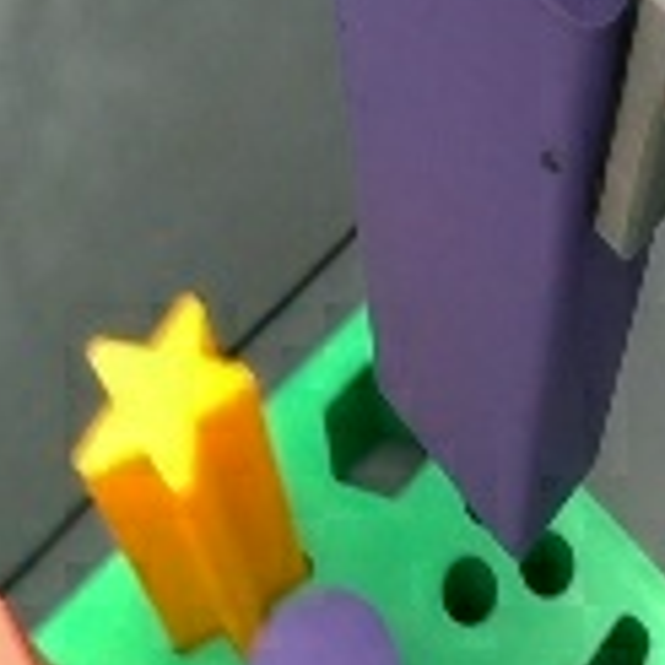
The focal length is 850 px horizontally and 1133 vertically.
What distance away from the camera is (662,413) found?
1.341ft

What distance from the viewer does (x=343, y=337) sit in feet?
1.303

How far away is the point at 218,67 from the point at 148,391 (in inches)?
8.41

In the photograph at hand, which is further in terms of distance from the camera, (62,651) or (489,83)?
(62,651)

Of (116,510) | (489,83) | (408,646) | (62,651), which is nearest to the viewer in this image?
(489,83)

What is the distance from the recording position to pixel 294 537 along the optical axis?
0.330 meters

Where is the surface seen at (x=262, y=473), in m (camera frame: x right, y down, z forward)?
(-0.023, 0.035, 0.296)

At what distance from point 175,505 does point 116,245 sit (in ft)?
0.643

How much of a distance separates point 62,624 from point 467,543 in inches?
6.32

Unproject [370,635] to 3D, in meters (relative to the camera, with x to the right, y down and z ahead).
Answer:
(0.013, 0.072, 0.280)

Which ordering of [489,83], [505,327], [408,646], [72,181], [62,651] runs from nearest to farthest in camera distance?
[489,83] → [505,327] → [408,646] → [62,651] → [72,181]

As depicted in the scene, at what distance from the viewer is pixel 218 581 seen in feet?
0.957

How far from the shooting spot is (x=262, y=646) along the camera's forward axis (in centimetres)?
28.4

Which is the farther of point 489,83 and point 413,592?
point 413,592

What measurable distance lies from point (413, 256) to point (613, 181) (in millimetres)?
66

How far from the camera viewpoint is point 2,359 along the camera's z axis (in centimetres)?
41.6

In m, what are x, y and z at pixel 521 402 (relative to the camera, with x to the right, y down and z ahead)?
(0.040, 0.011, 0.175)

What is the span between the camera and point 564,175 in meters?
0.122

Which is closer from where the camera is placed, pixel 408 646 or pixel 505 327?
pixel 505 327

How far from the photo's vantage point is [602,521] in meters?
0.336

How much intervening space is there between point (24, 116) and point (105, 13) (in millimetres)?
54

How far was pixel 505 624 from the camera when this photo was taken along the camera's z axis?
1.066 ft

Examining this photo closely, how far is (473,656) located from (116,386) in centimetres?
15.0
